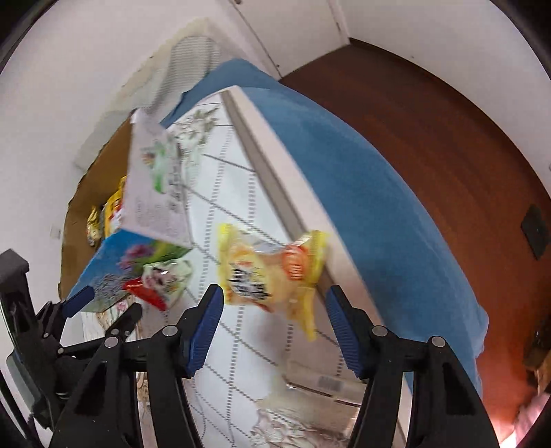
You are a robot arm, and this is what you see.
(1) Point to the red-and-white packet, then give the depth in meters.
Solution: <157, 281>, 0.24 meters
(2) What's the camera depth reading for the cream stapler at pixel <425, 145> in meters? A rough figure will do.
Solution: I can't find the cream stapler in this picture.
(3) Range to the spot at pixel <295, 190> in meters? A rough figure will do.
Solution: 0.20 meters, roughly.
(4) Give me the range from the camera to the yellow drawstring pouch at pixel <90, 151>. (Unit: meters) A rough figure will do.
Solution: I don't see a yellow drawstring pouch.
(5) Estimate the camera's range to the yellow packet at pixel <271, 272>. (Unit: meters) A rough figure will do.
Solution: I'd estimate 0.16 meters.
